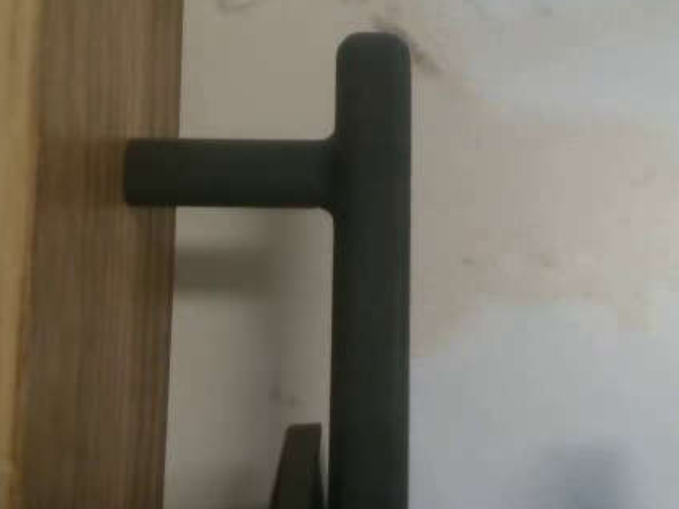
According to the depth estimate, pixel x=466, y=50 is 26.3 cm from the camera.
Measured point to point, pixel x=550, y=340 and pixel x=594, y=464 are 3.3 cm apart.
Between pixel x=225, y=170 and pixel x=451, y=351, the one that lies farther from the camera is pixel x=451, y=351.
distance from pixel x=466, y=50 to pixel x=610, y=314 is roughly 8.0 cm
